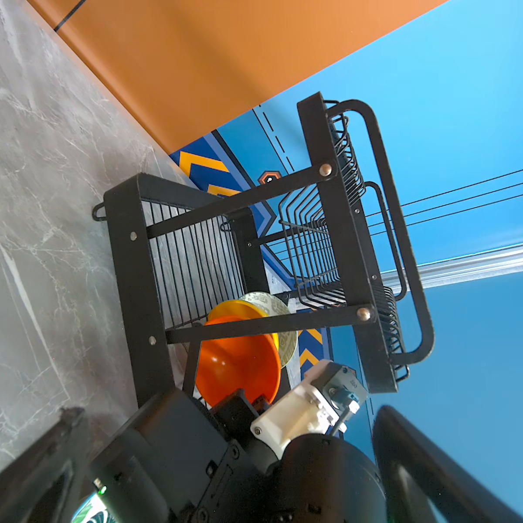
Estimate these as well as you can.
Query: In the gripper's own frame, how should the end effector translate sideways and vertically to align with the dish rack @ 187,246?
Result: 7.2 centimetres left, 10.0 centimetres down.
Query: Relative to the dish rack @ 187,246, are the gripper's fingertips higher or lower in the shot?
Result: Lower.
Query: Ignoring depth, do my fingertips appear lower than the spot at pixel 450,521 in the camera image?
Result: No.
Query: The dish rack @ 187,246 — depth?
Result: 44.8 centimetres.
